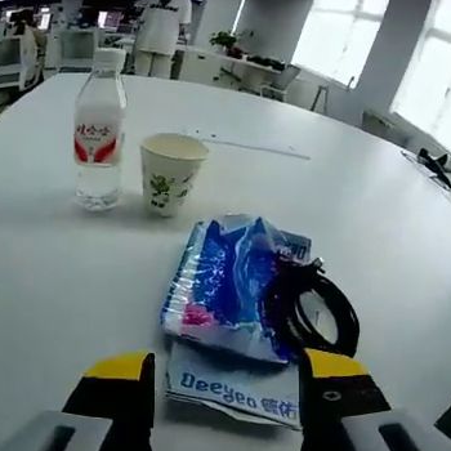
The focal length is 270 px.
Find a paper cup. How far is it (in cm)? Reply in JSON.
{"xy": [163, 169], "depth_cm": 26.5}
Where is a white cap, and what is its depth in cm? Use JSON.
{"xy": [108, 59], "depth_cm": 19.1}
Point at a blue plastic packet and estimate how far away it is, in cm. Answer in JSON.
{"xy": [226, 272], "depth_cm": 23.2}
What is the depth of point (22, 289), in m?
0.186
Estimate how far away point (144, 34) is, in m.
1.984
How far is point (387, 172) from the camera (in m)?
0.789
